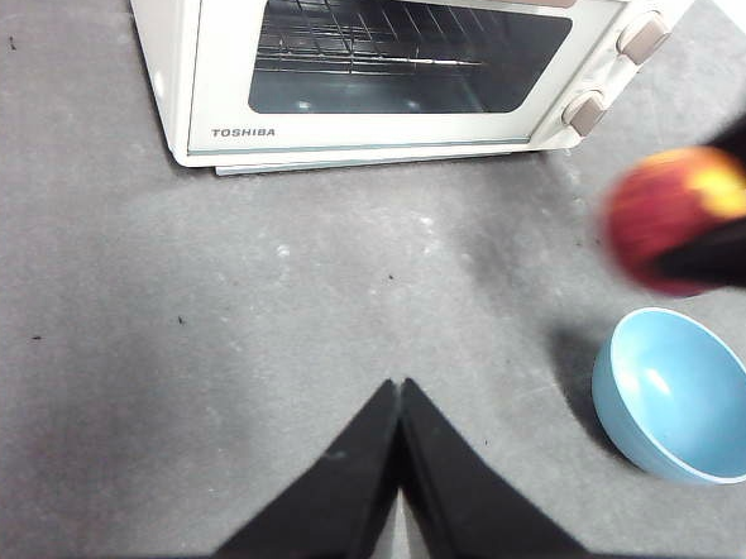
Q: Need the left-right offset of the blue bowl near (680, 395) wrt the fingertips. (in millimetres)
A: right by 206
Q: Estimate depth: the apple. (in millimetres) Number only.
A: 251
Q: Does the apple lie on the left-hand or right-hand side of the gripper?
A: right
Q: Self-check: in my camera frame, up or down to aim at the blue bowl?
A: down
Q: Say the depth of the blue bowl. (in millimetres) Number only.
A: 427
